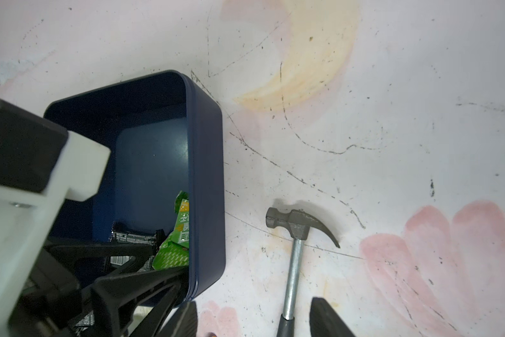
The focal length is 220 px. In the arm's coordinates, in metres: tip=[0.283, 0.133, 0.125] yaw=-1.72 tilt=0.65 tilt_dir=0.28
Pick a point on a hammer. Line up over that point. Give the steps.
Hammer: at (293, 260)
Spot straight below the gripper: (287, 264)
Gap right in the image ≈ 0.005 m
Gap up in the image ≈ 0.004 m
Image right, in the arm's axes = (cos(yaw), sin(yaw)) = (cos(-1.72), sin(-1.72)) = (-0.149, -0.989)
Image up, in the arm's axes = (-sin(yaw), cos(yaw)) = (0.989, -0.149)
Move = gap right × image right + gap up × image up = 0.005 × (-0.149, -0.989) + 0.004 × (0.989, -0.149) = (0.003, -0.006) m
Target = tip + move = (0.283, 0.133) + (0.003, -0.006) = (0.286, 0.127) m
Distance to move = √(0.003² + (-0.006)²) = 0.007 m
Already lined up (within 0.02 m)? 0.007 < 0.02, so yes
